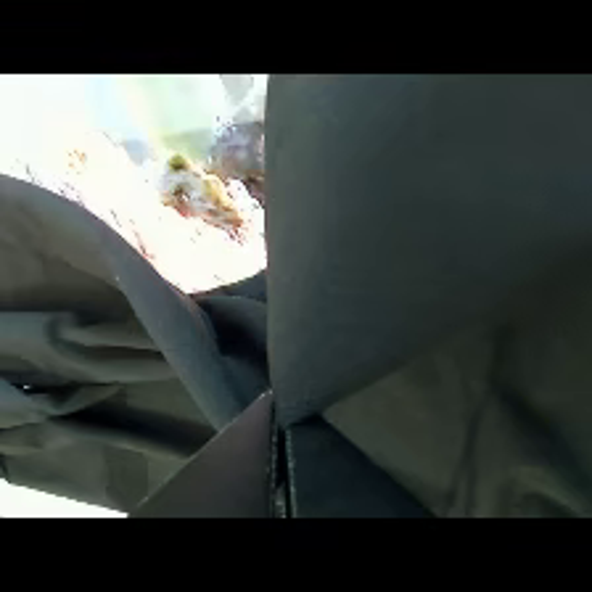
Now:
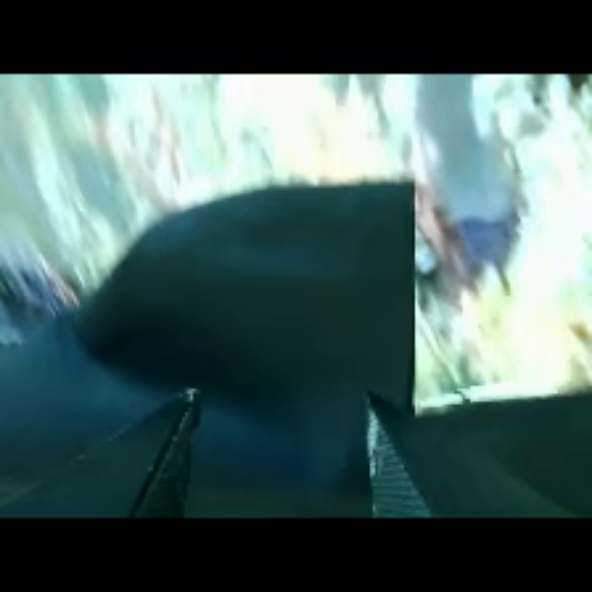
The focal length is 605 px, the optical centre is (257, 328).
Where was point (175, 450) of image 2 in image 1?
on the gripper
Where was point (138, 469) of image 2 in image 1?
on the gripper
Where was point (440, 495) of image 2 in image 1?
on the gripper
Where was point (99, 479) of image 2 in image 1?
on the gripper
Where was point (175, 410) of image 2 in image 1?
on the gripper
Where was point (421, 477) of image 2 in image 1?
on the gripper
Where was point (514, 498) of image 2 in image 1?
on the gripper
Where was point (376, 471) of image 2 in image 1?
on the gripper
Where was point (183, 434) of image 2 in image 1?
on the gripper
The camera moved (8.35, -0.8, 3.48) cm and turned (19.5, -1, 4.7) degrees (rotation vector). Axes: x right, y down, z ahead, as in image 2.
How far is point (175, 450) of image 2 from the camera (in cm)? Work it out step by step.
In image 1: it moves with the camera, so can't triangulate
Estimated depth ≈ 14.2 cm
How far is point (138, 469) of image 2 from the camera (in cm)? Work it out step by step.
In image 1: it moves with the camera, so can't triangulate
Estimated depth ≈ 11.9 cm
